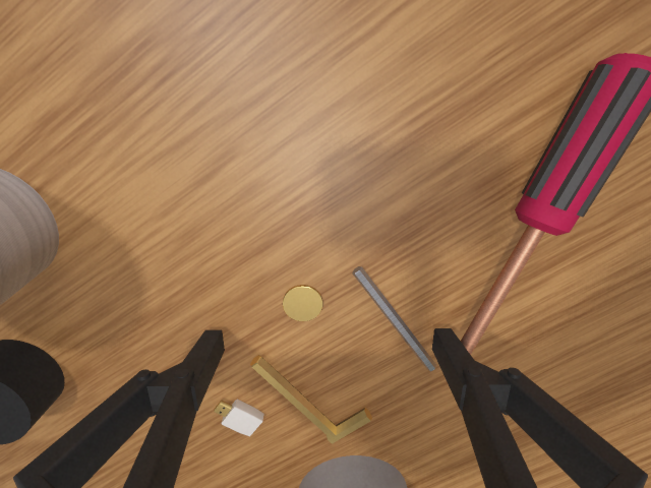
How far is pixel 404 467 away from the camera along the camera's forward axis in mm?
208

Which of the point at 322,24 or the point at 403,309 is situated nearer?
the point at 322,24

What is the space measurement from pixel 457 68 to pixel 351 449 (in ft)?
0.659

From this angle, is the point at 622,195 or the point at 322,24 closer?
the point at 322,24

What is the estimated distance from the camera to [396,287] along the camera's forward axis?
0.536 ft

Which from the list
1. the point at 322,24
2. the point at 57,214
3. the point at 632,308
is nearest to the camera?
the point at 322,24

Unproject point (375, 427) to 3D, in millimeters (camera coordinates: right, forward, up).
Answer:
(28, 195, -103)

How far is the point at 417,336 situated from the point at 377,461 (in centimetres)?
8.7

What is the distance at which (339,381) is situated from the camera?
183 millimetres

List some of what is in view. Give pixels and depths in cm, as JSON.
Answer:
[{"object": "cap", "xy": [25, 387], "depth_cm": 15.6}, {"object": "coin", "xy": [302, 303], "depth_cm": 16.3}, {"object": "hex key", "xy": [307, 406], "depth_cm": 18.2}, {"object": "screwdriver", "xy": [574, 166], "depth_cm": 12.4}, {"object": "plug", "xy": [239, 416], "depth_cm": 18.2}]

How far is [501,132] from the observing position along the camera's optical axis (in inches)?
5.47

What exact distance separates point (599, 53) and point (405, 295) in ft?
0.394

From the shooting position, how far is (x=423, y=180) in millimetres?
145

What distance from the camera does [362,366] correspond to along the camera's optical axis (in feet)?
0.590

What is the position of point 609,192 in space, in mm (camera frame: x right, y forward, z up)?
(122, 149, 22)

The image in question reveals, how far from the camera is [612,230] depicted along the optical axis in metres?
0.155

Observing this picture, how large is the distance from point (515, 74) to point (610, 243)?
0.090 meters

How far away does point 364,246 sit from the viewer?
15.5cm
